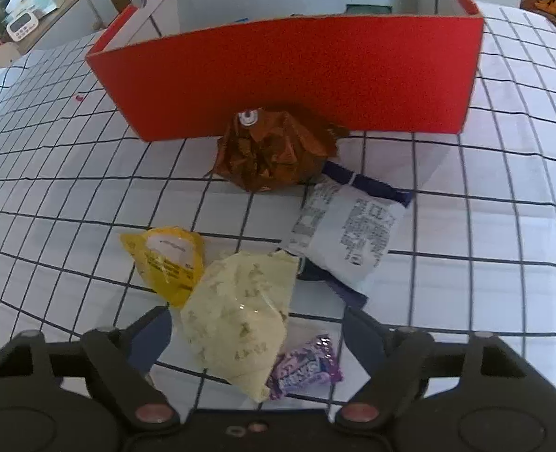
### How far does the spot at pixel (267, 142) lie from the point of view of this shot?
22.0 cm

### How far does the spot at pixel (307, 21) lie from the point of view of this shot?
17.6 cm

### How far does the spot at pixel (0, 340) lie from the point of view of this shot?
23.4 cm

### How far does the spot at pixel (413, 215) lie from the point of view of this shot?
22.2 cm

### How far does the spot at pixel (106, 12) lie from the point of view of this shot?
79.5 cm

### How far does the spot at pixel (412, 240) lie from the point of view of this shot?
21.4 cm

